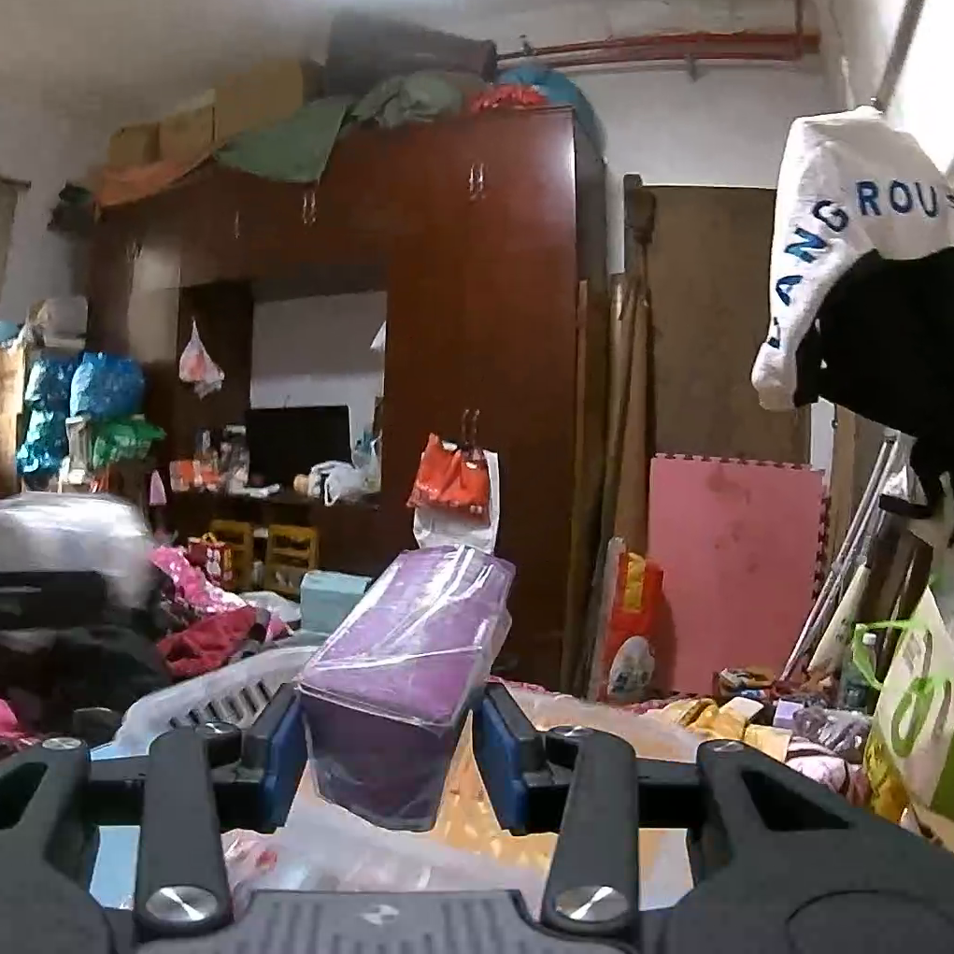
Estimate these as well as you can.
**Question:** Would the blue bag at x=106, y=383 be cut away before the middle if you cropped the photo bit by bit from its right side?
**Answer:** no

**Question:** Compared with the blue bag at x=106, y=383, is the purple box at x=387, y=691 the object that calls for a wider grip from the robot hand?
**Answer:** no

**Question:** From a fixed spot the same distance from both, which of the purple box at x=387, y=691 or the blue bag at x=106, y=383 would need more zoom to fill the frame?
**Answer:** the purple box

